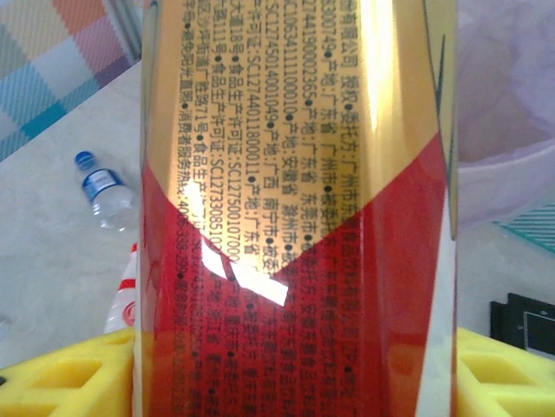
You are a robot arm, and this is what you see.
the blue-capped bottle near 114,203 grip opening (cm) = 5.3
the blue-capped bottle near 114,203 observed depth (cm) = 48.2
